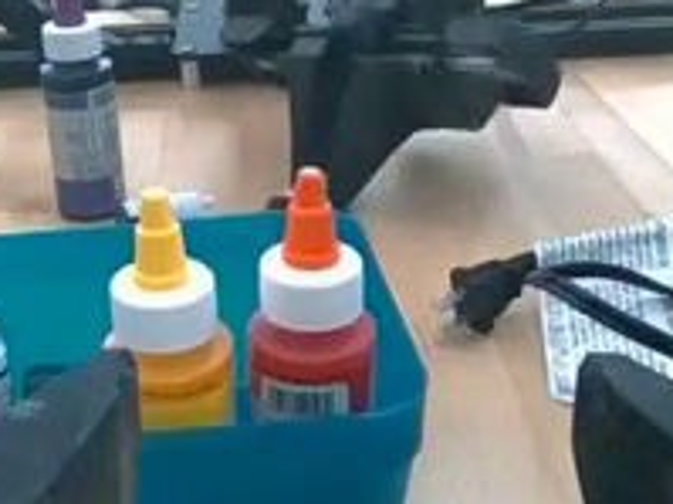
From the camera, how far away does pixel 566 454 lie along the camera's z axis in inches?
14.55

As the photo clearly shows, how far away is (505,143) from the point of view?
616 mm

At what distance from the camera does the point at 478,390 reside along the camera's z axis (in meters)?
0.405

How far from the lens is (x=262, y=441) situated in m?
0.268

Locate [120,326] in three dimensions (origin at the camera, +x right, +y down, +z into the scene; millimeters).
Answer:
(-54, 18, 268)

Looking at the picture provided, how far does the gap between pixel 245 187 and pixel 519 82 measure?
156 mm

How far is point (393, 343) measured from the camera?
0.312 m

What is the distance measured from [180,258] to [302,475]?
6.2 centimetres

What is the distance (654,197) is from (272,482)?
335mm

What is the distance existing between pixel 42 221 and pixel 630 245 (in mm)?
281

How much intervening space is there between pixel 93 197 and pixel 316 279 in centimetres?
28.3

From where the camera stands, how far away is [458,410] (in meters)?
0.392

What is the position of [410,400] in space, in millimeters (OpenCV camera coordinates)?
(18, 37, 274)

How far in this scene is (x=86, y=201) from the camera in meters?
0.532

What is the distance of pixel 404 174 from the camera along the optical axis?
0.585m

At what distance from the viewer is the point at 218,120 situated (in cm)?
66.8

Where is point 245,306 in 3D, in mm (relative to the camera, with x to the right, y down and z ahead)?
(-33, 19, 387)

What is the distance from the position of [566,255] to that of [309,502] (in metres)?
0.199
